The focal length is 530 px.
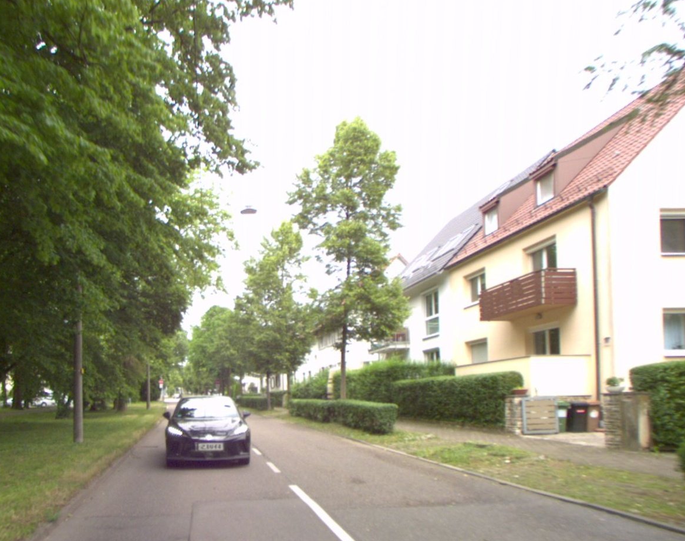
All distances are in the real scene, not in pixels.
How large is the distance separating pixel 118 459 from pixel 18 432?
12469 millimetres

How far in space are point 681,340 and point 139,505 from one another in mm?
17235

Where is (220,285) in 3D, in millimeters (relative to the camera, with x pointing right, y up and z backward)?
(-9269, -924, -40206)

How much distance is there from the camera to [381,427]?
54.1ft

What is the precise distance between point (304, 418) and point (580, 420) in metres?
12.7

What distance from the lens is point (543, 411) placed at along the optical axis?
16.4 m

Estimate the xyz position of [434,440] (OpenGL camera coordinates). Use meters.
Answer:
(2.51, -4.79, -15.47)

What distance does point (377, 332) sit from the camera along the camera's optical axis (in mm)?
21353

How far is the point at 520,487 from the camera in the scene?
897 centimetres

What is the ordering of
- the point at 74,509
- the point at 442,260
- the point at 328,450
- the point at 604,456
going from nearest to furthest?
the point at 74,509 → the point at 604,456 → the point at 328,450 → the point at 442,260

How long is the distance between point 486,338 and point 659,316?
22.5 ft

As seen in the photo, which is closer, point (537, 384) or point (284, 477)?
point (284, 477)

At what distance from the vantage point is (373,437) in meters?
16.5

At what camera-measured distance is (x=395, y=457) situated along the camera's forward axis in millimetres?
12743

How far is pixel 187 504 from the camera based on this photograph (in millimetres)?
7180

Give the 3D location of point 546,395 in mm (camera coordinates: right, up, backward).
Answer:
(5875, -3820, -17399)

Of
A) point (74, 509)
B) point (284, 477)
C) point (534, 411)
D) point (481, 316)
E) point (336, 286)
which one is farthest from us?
point (481, 316)

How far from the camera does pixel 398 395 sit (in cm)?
2405

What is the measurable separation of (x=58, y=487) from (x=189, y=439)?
9.36ft

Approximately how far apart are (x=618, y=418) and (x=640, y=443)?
704mm

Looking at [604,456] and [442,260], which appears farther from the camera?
[442,260]

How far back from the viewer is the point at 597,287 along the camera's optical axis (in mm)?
18292

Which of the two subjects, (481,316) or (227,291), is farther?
(227,291)
